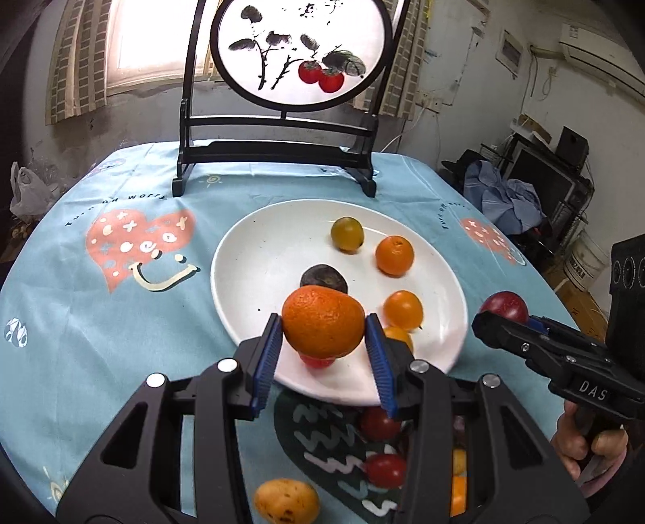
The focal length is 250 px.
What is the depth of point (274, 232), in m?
0.284
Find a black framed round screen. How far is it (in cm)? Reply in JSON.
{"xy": [281, 152], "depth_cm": 42.0}
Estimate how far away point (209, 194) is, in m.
0.335
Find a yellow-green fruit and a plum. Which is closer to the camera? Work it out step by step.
Yellow-green fruit: pixel (347, 233), depth ≈ 27.9 cm
Plum: pixel (504, 306), depth ≈ 12.5 cm
Compare the depths: 12.5 < 27.9
Answer: plum
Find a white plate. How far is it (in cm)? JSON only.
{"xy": [258, 258], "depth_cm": 25.3}
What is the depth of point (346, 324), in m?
0.110
